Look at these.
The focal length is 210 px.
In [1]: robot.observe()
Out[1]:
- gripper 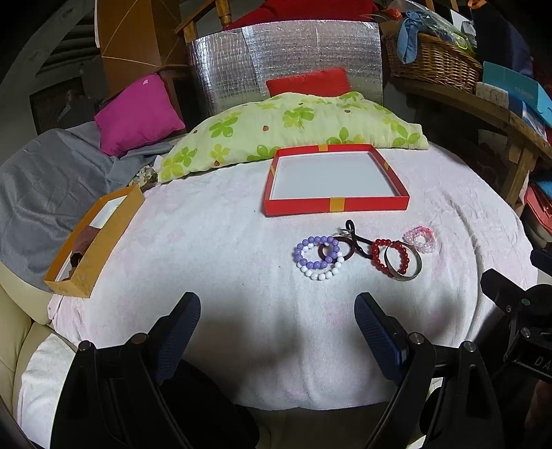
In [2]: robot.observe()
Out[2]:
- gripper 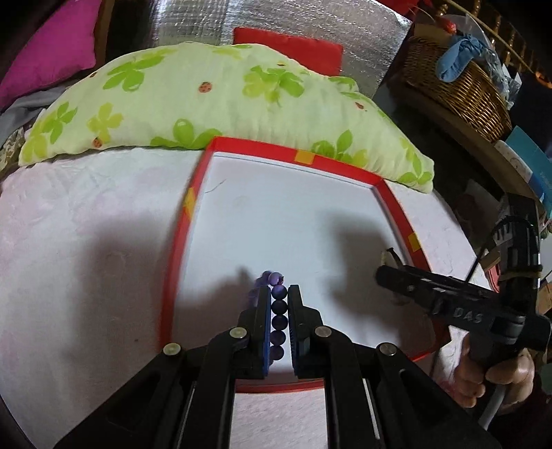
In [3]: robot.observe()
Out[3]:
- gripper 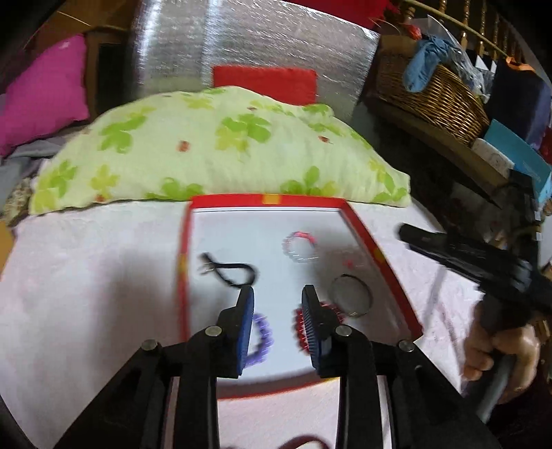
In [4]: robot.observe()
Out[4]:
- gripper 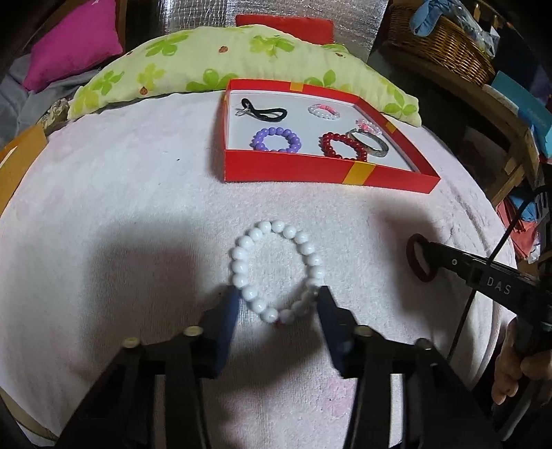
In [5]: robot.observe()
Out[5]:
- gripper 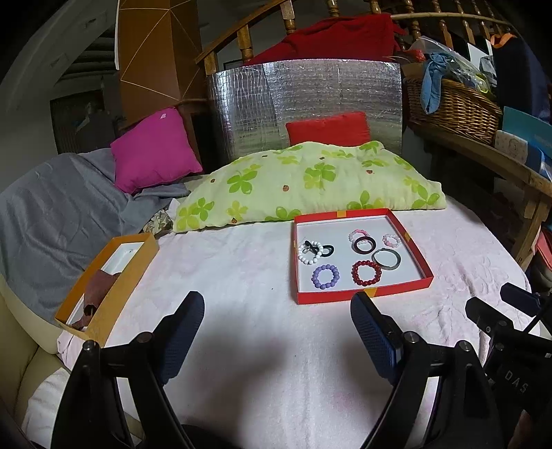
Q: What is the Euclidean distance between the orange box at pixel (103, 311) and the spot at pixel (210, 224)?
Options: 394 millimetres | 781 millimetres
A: 394 millimetres
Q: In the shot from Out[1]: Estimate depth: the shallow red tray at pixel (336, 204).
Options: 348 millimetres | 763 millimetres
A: 348 millimetres
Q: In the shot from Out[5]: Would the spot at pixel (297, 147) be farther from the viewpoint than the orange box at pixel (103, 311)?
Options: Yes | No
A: Yes
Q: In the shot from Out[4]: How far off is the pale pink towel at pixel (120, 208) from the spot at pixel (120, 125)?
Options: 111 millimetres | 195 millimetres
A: 195 millimetres
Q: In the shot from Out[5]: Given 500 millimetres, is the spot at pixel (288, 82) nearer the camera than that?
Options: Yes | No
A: No
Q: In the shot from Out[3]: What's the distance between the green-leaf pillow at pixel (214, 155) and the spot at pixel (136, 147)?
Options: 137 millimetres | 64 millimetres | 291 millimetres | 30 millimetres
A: 137 millimetres
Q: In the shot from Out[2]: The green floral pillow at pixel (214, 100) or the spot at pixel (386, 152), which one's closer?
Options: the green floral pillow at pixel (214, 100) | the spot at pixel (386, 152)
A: the green floral pillow at pixel (214, 100)
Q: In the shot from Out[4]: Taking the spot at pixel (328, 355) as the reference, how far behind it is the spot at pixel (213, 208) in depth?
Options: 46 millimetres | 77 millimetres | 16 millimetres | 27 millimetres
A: 46 millimetres
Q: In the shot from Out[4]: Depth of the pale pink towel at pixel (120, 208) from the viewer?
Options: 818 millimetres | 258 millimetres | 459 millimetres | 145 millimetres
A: 145 millimetres
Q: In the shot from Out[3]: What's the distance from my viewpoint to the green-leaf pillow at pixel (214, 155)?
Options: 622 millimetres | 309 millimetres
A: 309 millimetres
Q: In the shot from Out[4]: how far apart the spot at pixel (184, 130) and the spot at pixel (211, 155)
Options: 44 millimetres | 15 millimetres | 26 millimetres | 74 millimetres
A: 74 millimetres
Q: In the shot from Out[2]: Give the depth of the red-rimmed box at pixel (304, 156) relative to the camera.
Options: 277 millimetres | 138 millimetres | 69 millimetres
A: 277 millimetres
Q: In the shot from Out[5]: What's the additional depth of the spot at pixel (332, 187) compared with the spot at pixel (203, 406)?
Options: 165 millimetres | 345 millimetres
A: 345 millimetres
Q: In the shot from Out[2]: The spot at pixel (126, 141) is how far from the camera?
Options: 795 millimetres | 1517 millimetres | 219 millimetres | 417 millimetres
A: 219 millimetres
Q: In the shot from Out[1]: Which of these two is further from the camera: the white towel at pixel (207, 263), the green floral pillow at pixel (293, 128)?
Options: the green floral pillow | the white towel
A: the green floral pillow
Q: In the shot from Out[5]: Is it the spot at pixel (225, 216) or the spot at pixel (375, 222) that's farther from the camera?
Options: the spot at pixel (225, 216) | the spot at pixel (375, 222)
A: the spot at pixel (225, 216)
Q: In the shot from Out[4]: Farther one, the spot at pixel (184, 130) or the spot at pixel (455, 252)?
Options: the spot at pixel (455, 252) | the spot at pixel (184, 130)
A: the spot at pixel (184, 130)
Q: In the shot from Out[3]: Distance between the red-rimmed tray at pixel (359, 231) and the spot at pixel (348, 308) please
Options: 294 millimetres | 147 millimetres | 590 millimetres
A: 147 millimetres
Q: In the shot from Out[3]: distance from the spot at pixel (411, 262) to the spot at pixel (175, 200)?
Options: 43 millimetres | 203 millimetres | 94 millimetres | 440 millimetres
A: 440 millimetres
